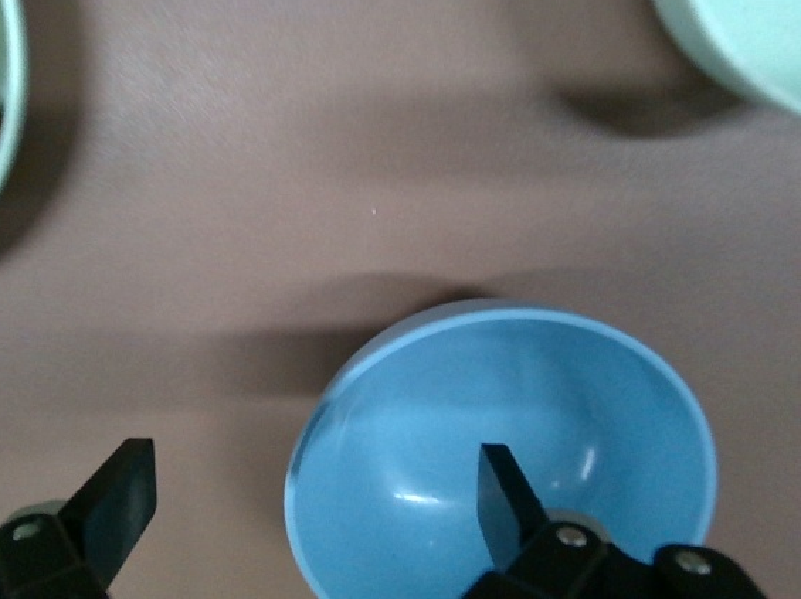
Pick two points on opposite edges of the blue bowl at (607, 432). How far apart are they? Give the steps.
Physical size ≈ 12.8 cm
Edges: (286, 483), (697, 403)
Size in the image = √((697 - 286)² + (483 - 403)²) = 419 px
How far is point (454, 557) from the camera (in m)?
0.218
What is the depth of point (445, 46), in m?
0.187
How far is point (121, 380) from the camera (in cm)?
22.4
